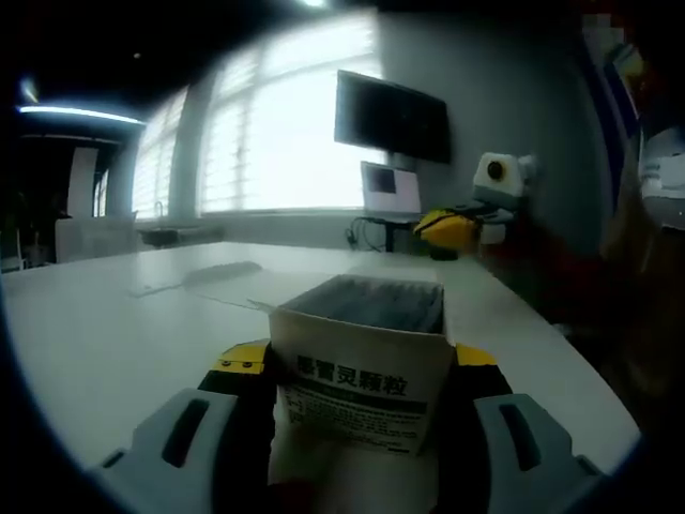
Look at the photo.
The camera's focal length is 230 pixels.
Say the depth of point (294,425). About 0.10m.
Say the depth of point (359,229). About 0.99m.
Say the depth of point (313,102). About 1.48m.
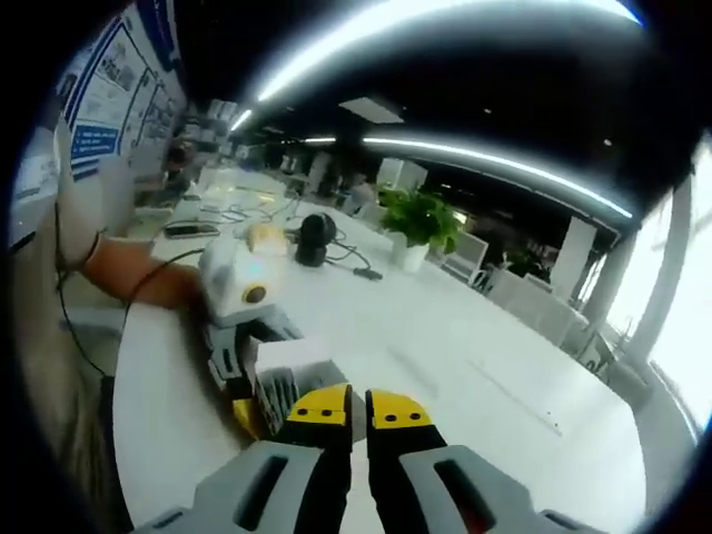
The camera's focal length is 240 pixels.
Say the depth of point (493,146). About 3.00m.
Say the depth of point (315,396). About 0.09m.
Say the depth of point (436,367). About 0.39m.
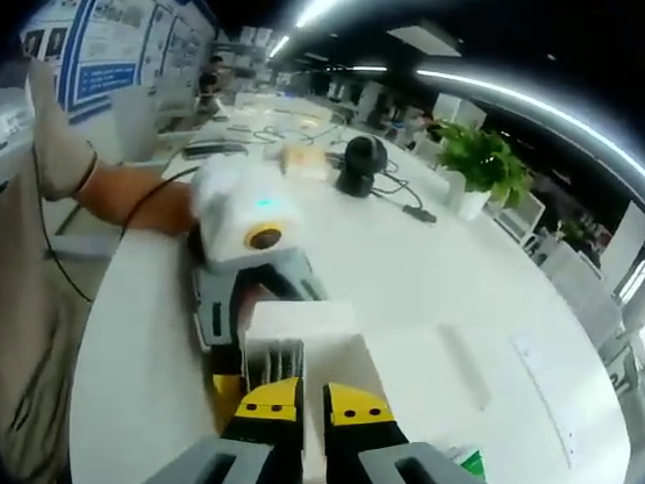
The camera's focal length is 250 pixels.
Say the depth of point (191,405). About 0.14m.
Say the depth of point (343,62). About 4.16m.
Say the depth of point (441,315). About 0.31m.
